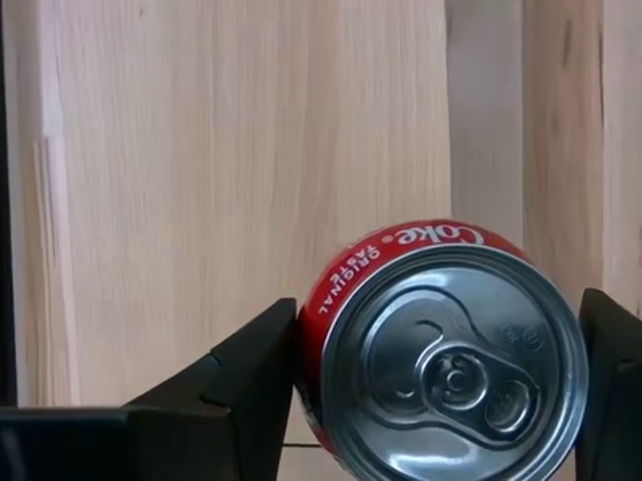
[INFO] estimated depth of the point at (254, 230): 217 mm
[INFO] camera-to-point at (567, 190) distance: 237 mm
[INFO] camera-nearest of the point at (28, 177) and the point at (341, 274): the point at (341, 274)
[INFO] which farther the point at (470, 27) vs the point at (351, 321): the point at (470, 27)
